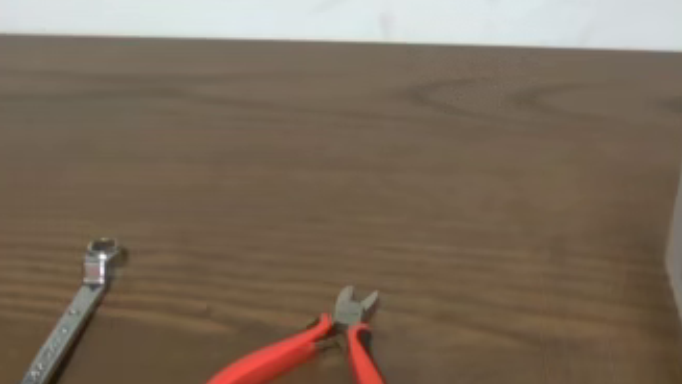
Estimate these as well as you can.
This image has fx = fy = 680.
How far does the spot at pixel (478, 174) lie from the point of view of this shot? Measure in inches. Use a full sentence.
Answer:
The camera sees the spot at pixel (478, 174) at a depth of 16.4 in.
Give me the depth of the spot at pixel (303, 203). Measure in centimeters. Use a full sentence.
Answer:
Measured from the camera, the spot at pixel (303, 203) is 40.1 cm away.
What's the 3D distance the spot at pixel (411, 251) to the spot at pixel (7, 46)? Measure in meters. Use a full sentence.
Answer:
The distance separating the spot at pixel (411, 251) and the spot at pixel (7, 46) is roughly 0.445 m.
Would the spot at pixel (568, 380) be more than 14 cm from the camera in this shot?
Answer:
Yes
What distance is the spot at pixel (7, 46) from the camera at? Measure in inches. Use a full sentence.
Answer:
The depth of the spot at pixel (7, 46) is 24.4 in.
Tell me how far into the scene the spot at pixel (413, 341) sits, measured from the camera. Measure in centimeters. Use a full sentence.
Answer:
The estimated depth of the spot at pixel (413, 341) from the camera is 30.5 cm.
